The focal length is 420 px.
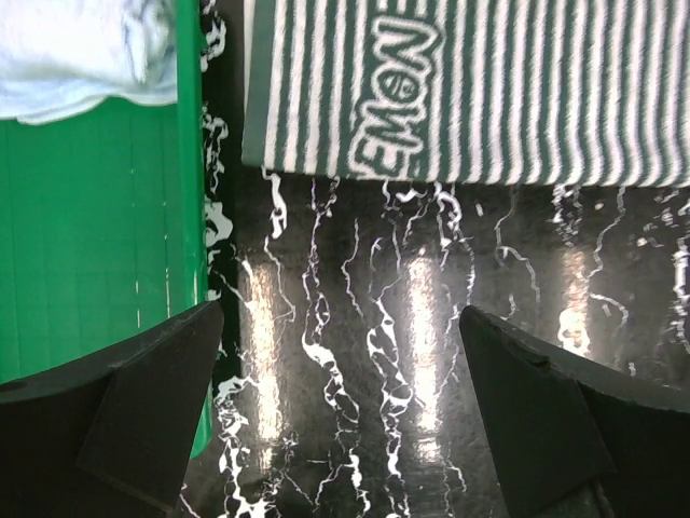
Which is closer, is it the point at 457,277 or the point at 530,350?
the point at 530,350

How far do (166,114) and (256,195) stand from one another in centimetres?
9.9

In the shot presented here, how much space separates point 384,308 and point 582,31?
280 millimetres

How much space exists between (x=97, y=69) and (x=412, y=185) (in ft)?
0.799

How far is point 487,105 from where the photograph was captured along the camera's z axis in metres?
0.343

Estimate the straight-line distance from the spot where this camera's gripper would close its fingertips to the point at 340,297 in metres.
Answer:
0.206

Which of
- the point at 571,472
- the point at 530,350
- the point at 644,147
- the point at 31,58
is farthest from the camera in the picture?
the point at 644,147

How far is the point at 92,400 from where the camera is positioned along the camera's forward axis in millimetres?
75

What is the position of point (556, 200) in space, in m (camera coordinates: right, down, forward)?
(0.178, -0.053, 0.353)

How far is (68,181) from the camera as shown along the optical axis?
0.345 meters

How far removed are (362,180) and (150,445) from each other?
28.3cm

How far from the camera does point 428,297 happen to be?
35.5cm

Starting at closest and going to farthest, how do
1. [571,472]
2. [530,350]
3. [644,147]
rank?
[571,472] < [530,350] < [644,147]

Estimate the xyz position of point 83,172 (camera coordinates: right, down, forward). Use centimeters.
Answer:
(-21.8, -7.5, 34.5)

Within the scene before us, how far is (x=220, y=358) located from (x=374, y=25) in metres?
0.301

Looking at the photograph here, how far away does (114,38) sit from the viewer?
27.5cm

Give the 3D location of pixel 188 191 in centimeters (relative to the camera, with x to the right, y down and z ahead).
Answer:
(-10.8, -4.9, 28.7)

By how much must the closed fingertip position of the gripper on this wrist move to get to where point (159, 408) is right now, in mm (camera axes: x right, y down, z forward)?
(-44, 16, -47)

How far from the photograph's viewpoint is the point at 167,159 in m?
0.345

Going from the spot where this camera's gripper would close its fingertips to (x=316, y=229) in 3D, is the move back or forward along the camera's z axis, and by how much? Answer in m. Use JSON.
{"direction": "forward", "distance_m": 0.202}

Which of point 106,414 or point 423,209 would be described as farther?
point 423,209

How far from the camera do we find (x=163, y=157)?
1.131ft

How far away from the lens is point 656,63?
34.3 centimetres

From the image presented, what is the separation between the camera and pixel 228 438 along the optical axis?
36.0cm

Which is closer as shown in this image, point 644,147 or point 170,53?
point 170,53

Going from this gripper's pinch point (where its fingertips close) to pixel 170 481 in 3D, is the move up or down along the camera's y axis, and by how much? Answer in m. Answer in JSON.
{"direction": "down", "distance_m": 0.039}

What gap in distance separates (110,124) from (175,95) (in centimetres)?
6.4
